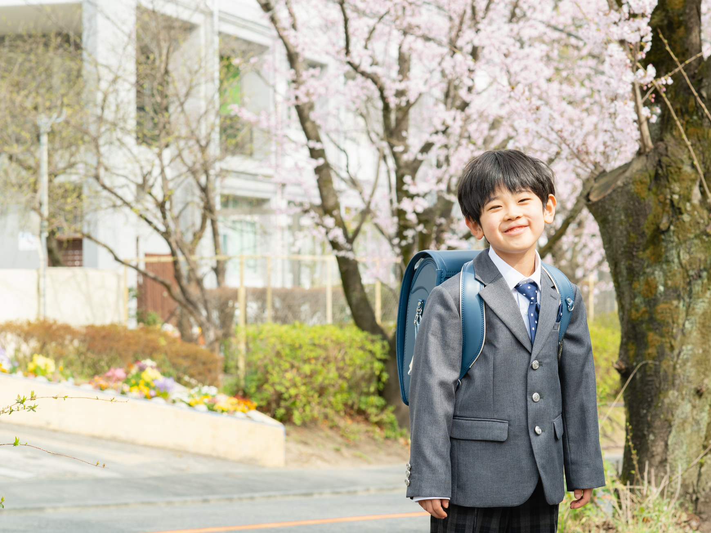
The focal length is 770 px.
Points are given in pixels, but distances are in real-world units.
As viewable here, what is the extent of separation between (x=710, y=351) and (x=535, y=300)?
8.30 ft

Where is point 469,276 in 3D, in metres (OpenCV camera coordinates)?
(0.40, 0.04, 2.69)

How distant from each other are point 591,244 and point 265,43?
9974 mm

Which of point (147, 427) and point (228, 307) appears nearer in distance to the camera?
point (147, 427)

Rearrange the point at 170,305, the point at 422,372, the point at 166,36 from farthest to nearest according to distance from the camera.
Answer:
1. the point at 170,305
2. the point at 166,36
3. the point at 422,372

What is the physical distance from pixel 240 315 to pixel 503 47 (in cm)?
591

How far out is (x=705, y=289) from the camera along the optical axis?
4.72m

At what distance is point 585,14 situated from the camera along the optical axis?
17.1 ft

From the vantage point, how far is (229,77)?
15.5 metres

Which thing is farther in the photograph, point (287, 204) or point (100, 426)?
point (287, 204)

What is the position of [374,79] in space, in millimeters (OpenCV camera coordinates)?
(257, -2471, 10122)

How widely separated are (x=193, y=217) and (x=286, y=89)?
5.39 meters

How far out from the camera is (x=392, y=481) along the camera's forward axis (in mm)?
8876

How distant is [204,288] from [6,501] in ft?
25.0

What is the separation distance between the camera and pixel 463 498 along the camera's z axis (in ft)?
8.39

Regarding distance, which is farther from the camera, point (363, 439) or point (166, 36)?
point (166, 36)

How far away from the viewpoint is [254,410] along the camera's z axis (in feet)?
31.0

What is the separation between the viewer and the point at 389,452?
35.6 ft

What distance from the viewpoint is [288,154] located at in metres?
14.1

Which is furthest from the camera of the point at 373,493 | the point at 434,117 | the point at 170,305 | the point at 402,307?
the point at 170,305

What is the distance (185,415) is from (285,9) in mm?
6184

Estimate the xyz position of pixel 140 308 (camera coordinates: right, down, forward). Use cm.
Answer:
(-472, 91, 1687)

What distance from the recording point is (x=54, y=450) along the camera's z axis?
826cm
